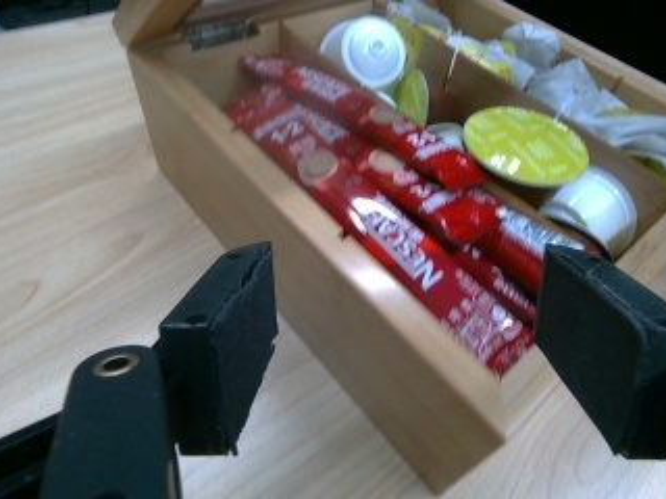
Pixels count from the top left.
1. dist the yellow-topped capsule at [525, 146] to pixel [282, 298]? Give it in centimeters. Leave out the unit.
12.3
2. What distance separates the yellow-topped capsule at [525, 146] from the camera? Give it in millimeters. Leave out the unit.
181
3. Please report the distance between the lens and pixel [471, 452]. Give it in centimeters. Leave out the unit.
13.3
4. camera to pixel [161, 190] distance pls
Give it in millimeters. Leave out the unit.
263
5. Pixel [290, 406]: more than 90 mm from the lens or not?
Yes.
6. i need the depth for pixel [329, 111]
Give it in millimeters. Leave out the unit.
203
